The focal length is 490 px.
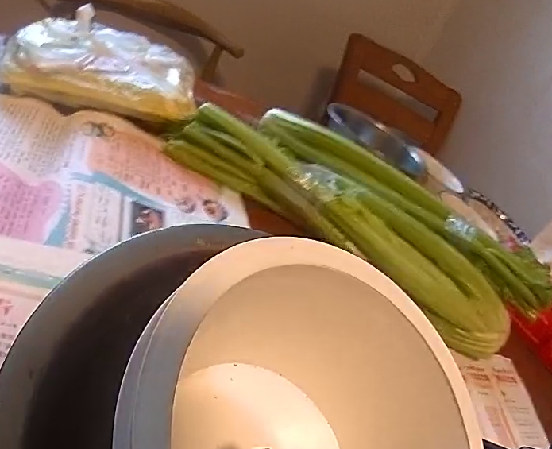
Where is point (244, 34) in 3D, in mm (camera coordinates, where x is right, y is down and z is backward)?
(-61, -544, -1334)

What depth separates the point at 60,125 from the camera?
1.387 ft

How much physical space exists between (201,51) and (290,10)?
28.9 centimetres

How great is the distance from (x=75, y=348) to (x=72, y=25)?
50.6 cm

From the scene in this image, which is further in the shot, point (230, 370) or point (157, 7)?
point (157, 7)

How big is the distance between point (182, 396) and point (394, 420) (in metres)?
0.067

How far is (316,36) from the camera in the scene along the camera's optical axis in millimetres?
1400

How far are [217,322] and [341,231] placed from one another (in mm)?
353

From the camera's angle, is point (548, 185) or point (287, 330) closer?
point (287, 330)

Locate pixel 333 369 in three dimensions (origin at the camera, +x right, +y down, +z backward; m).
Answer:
(0.019, 0.043, -0.147)

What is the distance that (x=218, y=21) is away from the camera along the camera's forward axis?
128.8 cm

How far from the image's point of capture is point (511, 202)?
120.5cm

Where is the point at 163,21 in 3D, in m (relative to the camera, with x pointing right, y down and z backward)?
(-0.257, -0.541, -1.186)

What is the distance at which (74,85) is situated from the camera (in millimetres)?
433

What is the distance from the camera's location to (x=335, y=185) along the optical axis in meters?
0.487

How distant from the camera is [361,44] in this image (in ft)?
4.055

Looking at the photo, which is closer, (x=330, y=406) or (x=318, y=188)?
(x=330, y=406)

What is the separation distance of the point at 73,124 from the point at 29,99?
5.8 centimetres

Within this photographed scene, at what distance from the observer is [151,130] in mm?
496

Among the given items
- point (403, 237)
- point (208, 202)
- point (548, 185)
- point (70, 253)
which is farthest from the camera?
point (548, 185)

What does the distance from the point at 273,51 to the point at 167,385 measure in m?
1.412

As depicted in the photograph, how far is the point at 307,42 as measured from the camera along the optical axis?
1.406m

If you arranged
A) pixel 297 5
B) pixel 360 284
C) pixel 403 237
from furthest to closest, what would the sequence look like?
pixel 297 5 > pixel 403 237 > pixel 360 284
